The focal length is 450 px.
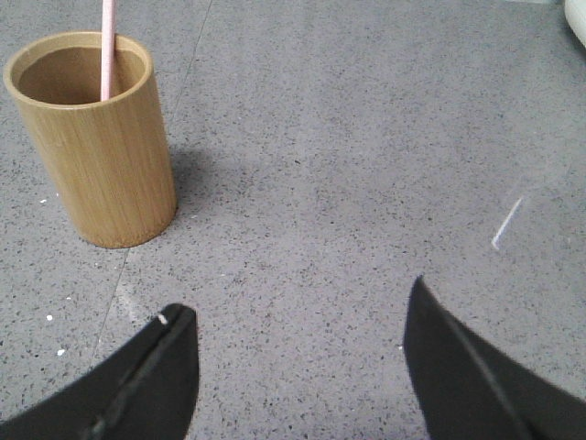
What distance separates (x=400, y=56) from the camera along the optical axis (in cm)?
54.2

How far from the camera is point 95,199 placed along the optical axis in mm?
297

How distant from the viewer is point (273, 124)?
0.447 meters

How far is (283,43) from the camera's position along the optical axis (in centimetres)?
54.4

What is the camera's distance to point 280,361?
0.295 metres

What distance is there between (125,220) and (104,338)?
80mm

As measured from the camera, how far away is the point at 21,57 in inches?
10.62

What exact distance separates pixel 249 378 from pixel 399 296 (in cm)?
12.3

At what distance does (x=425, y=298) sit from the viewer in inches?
4.42

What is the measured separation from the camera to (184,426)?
0.341ft

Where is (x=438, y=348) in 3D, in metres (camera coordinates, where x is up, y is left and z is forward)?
(-0.028, -0.030, 0.092)

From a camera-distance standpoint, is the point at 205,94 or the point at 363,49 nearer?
the point at 205,94

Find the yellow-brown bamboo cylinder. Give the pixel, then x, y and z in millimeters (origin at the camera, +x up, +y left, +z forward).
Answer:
[94, 137], at (41, 111, 258)

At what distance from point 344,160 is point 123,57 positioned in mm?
210

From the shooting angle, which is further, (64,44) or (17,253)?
(17,253)

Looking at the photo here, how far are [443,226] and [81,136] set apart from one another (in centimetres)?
27.9

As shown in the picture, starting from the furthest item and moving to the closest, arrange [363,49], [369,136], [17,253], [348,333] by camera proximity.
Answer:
1. [363,49]
2. [369,136]
3. [17,253]
4. [348,333]

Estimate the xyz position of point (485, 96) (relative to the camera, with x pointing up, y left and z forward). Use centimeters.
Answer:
(12.3, -21.5, 49.9)

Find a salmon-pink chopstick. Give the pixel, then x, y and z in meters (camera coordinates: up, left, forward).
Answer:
[108, 48], at (0.101, 0.114, 0.286)
